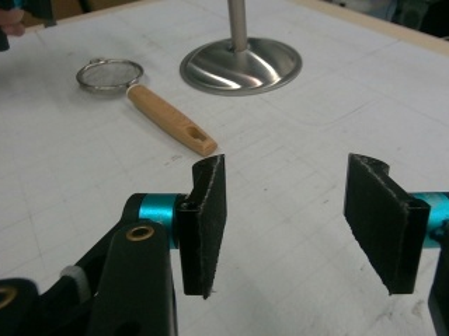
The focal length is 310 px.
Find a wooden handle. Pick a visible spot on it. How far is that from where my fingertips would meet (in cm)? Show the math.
Where the fingertips would meet: pixel (279, 185), depth ≈ 11.2 cm
Wooden handle: pixel (173, 122), depth ≈ 26.9 cm
Ahead = object depth - fingertip depth = 26.9 - 11.2 = 15.7 cm
Right of the fingertips ≈ -8.1 cm
Down from the fingertips ≈ -4.6 cm
Distance = sqrt(ahead^2 + right^2 + down^2) = sqrt(15.7^2 + (-8.1)^2 + (-4.6)^2) = 18.3 cm
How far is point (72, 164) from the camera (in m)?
0.259
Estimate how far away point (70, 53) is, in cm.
41.9
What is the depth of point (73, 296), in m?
0.062
